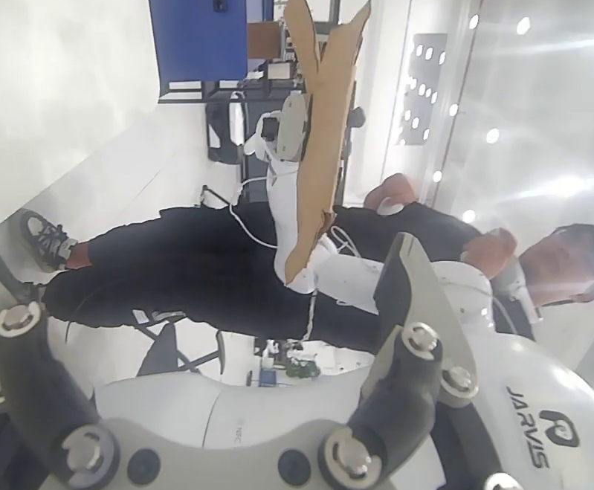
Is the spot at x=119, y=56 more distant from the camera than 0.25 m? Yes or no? Yes
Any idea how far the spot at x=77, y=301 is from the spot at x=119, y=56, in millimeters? ~777 mm
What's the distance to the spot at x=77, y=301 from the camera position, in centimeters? ~96.0 cm
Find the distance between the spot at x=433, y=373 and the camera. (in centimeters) ~8.7 cm
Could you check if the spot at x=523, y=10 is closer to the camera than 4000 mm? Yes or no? No
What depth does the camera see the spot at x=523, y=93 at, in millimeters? ~5412 mm
